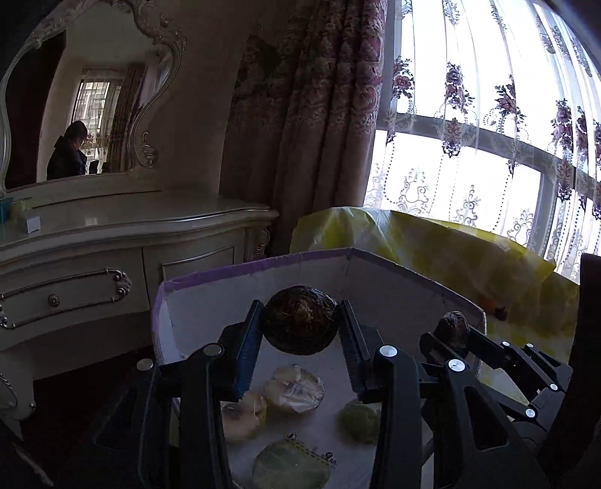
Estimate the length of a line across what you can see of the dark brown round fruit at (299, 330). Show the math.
Real span ≈ 3.6 cm
Edges: (297, 355), (303, 285)
Span in pixels = √((303 − 297)² + (355 − 285)²) = 70 px
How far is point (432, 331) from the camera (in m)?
0.284
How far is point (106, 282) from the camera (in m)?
0.328
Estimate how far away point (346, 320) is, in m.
0.102
